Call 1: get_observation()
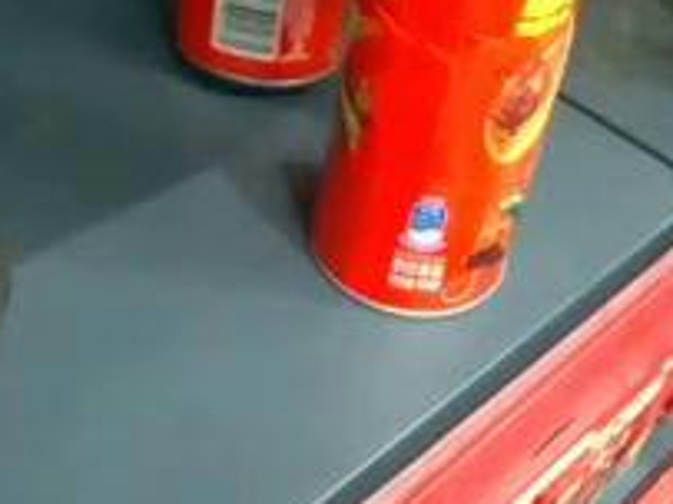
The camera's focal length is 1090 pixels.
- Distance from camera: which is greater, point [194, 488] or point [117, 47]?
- Point [117, 47], by depth.
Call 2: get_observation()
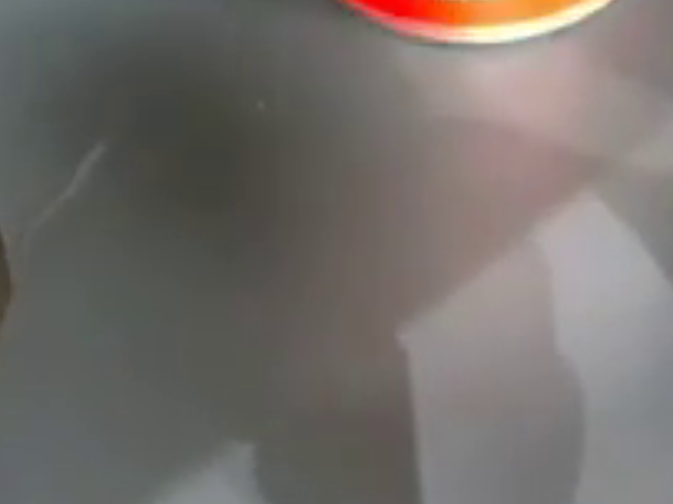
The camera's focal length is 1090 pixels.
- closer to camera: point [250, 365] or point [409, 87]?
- The nearer one is point [250, 365].
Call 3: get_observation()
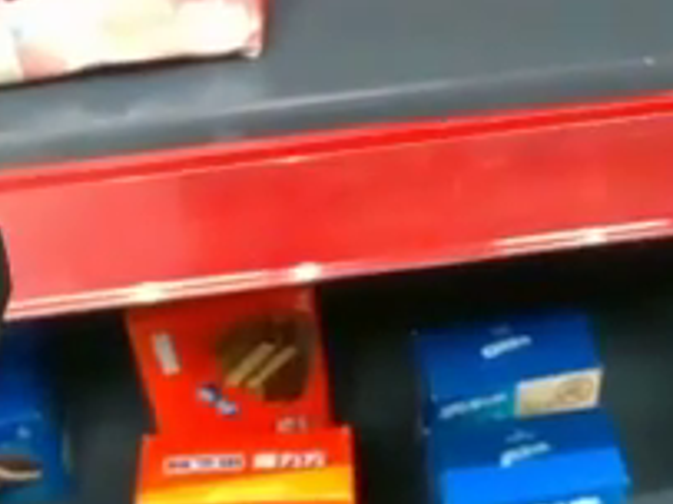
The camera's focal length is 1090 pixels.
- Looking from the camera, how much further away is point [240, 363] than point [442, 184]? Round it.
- Just about 0.27 m.
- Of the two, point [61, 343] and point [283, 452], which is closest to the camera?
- point [283, 452]
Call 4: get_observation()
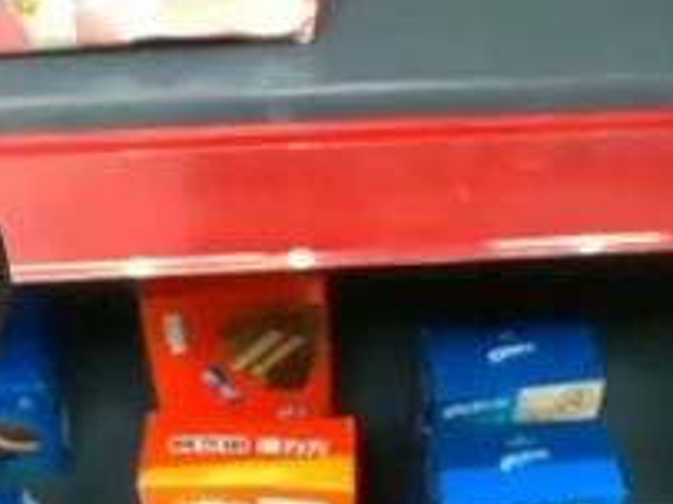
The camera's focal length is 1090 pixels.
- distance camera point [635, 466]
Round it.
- It's about 0.68 m away.
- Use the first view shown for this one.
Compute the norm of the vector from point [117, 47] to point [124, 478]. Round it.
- My estimate is 0.21 m.
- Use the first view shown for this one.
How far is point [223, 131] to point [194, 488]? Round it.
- Just about 0.16 m.
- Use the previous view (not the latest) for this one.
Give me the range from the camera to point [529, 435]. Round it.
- About 0.54 m from the camera.
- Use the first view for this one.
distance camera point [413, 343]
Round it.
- 0.33 m or so.
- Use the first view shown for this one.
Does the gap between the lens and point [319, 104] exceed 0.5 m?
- Nope.
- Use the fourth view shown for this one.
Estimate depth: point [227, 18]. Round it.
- It's about 0.29 m away.
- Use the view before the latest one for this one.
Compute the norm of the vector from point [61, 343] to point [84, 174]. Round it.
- Around 0.46 m, point to point.
